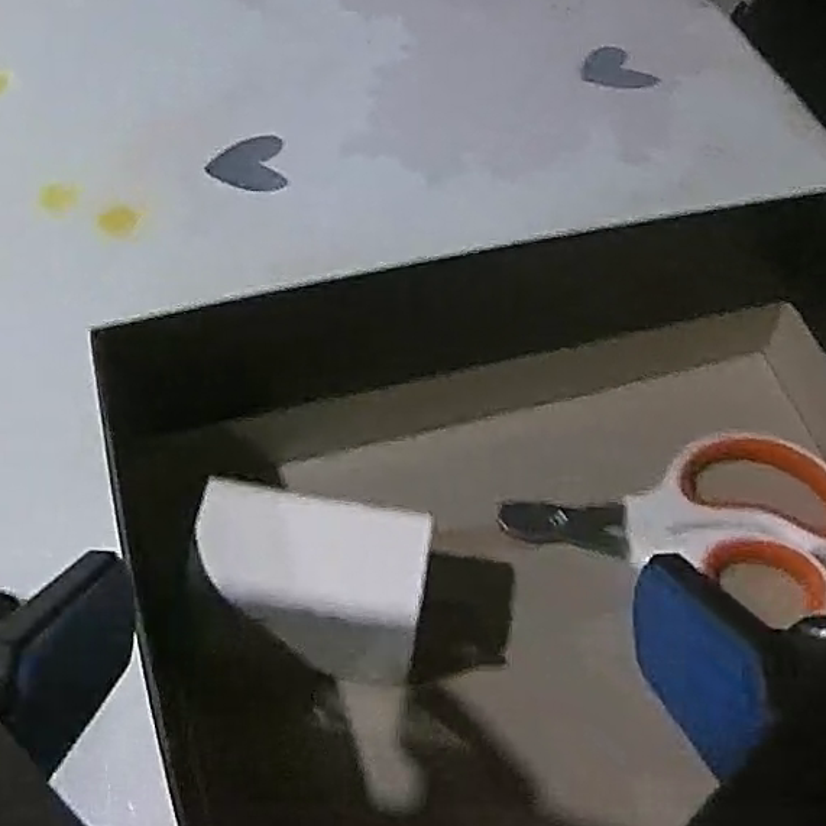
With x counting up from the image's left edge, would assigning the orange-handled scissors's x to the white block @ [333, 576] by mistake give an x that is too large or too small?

Too large.

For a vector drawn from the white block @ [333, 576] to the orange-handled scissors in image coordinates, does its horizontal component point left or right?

Right.

